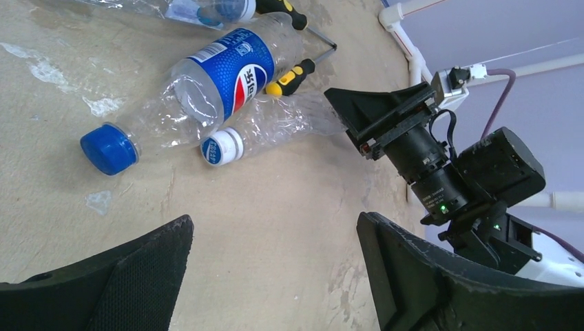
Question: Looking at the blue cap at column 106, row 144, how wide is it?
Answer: 2.8 centimetres

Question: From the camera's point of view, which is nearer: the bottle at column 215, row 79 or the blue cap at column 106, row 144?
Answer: the blue cap

